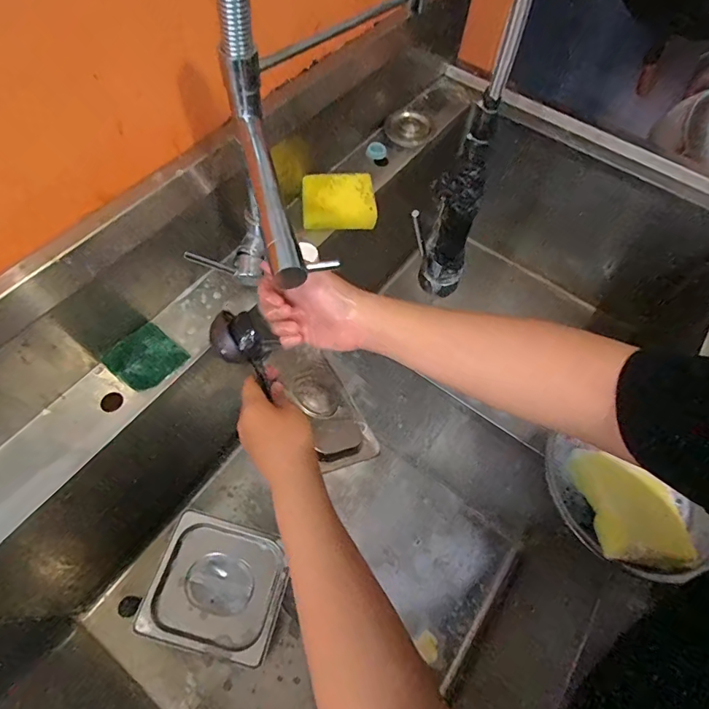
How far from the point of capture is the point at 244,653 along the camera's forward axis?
1.847 ft

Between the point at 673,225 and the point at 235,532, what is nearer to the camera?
the point at 235,532

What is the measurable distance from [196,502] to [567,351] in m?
0.61

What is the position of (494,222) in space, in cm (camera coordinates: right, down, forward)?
(31.0, -29.2, 98.2)

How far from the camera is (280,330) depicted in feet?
1.47

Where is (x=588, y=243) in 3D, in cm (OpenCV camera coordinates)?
(47.6, -22.7, 90.3)

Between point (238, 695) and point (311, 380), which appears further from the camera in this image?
point (238, 695)

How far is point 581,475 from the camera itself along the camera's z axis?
0.45 metres

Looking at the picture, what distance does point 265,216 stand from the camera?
36.3cm

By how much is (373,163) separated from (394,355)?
1.490 feet

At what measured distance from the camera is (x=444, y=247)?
1.645 ft

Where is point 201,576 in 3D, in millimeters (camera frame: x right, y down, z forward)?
(-208, 303, 604)

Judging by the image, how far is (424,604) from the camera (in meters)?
0.68

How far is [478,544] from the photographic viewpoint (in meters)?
0.73

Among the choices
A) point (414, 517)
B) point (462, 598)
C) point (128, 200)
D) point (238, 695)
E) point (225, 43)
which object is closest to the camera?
point (225, 43)

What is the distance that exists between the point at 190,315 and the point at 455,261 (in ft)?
1.11

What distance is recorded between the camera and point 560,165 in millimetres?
799

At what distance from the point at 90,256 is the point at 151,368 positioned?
14.8 cm

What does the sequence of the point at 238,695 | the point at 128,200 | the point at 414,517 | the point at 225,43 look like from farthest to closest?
the point at 414,517 > the point at 238,695 > the point at 128,200 > the point at 225,43

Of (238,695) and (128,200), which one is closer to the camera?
(128,200)

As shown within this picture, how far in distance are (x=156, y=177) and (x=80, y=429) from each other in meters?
0.30

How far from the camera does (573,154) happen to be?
77.0 cm

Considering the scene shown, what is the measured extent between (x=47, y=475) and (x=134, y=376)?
0.14 metres
